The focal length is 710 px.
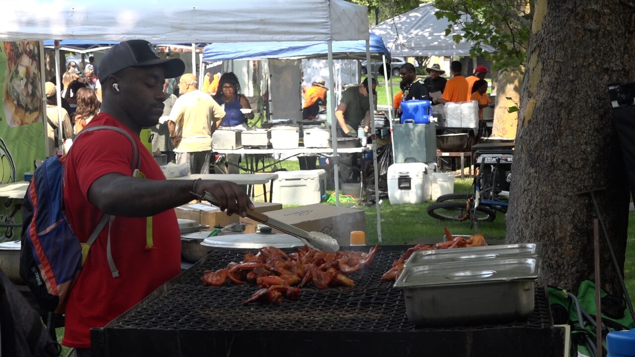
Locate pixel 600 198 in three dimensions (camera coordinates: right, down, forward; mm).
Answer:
(1809, 125, 4574)

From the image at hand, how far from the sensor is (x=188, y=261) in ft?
14.3

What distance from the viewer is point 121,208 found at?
238 cm

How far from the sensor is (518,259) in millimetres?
2756

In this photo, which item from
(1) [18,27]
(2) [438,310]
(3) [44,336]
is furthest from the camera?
(1) [18,27]

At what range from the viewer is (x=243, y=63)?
59.0 ft

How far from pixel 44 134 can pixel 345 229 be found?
193 inches

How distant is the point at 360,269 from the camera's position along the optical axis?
11.5ft

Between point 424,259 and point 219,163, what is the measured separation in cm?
985

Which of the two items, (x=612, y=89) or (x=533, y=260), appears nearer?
(x=533, y=260)

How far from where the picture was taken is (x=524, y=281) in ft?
7.86

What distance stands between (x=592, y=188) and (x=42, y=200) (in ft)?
11.0

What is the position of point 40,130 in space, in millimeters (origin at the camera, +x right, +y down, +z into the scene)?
(-3457, -598, 8930)

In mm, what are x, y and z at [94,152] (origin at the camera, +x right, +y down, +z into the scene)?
(-781, -89, 2496)

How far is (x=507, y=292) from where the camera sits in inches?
94.2

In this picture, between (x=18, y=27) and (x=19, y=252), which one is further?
(x=18, y=27)

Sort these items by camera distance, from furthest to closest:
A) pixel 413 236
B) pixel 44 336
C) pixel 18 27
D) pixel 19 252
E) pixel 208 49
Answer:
pixel 208 49 → pixel 413 236 → pixel 18 27 → pixel 19 252 → pixel 44 336

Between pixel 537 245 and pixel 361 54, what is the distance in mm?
11138

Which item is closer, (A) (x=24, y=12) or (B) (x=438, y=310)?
(B) (x=438, y=310)

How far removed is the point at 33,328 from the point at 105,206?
808mm

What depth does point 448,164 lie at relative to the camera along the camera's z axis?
1573 centimetres

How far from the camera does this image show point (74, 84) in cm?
1434

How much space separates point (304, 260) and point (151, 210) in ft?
3.90
